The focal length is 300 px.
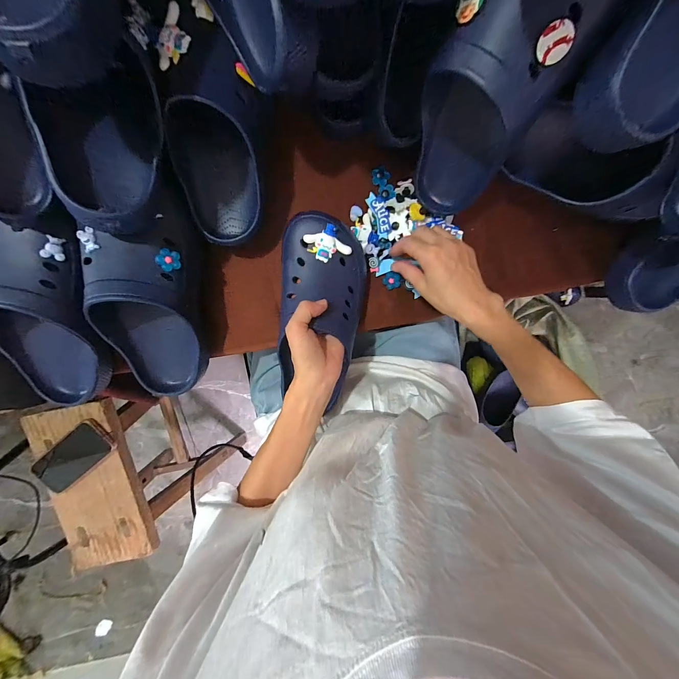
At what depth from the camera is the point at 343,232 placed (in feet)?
1.234

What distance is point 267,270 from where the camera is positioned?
44.9 cm

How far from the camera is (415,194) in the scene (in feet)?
1.346

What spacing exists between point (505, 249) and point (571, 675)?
1.482ft

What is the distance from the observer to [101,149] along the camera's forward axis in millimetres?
295

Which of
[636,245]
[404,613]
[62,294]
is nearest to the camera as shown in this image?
[404,613]

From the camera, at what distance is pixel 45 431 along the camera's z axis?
2.000 feet

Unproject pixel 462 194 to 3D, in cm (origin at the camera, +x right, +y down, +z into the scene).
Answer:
(15.4, -18.1, 38.1)

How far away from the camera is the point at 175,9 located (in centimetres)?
28.1

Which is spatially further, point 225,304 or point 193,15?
point 225,304

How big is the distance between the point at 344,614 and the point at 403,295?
1.182ft

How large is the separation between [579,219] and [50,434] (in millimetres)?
1004

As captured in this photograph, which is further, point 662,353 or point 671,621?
point 662,353

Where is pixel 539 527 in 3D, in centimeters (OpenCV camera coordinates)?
(13.9, 13.0, 21.2)

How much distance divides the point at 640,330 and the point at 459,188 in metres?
1.391

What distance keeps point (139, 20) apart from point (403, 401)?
51.0 centimetres

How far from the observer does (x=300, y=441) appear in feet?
1.175

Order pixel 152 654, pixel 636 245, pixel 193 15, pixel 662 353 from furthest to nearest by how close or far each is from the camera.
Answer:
pixel 662 353 → pixel 636 245 → pixel 193 15 → pixel 152 654

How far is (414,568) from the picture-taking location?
18.2 centimetres

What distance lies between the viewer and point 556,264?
459 millimetres

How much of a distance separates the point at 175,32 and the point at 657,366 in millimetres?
1674

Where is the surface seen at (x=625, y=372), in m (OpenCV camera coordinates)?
(1.105, 0.127, 1.178)

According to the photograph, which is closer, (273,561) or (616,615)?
(616,615)
